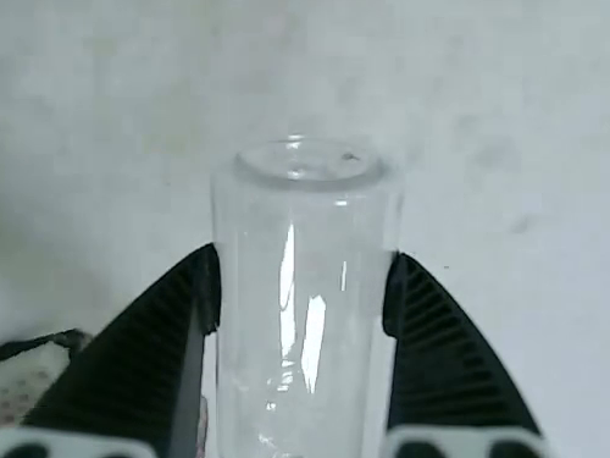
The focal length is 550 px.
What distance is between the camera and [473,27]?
0.19 m

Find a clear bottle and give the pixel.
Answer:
(305,286)

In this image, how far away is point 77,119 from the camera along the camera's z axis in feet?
0.67

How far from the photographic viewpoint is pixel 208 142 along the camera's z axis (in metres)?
0.21

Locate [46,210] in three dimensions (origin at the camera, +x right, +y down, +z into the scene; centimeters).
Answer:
(-10.4, -0.7, 22.1)

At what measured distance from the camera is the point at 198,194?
0.22 m

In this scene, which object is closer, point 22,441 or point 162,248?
point 22,441

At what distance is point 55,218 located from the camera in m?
0.22

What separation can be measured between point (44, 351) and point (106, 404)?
0.18m

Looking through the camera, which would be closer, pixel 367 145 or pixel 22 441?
pixel 22 441

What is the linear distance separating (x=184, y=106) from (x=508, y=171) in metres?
0.12

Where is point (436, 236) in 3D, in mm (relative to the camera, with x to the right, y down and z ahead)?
(53, 3, 223)

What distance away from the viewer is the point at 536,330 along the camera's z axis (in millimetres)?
242

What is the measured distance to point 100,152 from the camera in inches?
8.24

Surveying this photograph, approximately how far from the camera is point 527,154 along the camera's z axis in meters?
0.21

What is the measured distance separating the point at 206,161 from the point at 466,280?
0.385 ft

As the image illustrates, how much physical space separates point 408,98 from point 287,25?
0.166 ft
